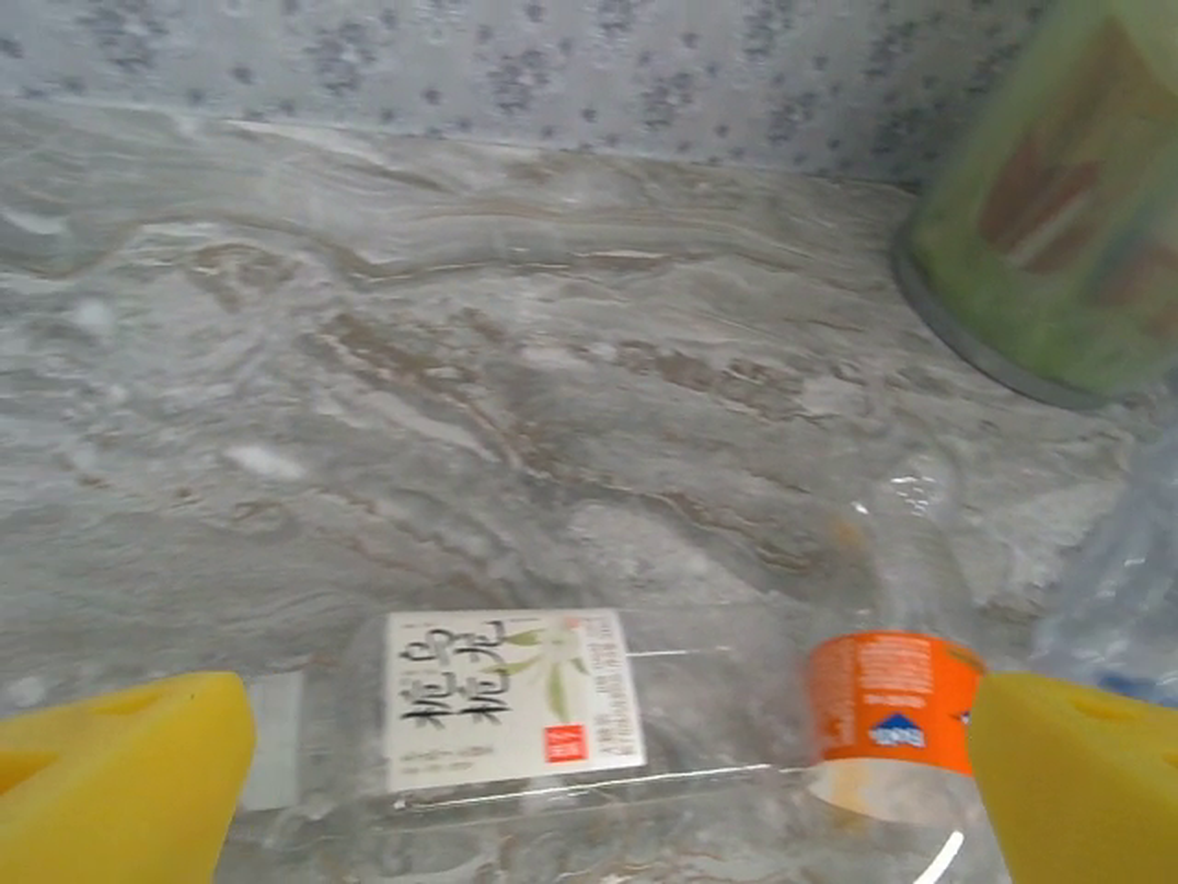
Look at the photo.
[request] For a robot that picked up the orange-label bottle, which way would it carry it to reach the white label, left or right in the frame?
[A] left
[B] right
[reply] [A] left
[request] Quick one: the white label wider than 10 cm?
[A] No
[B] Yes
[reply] [A] No
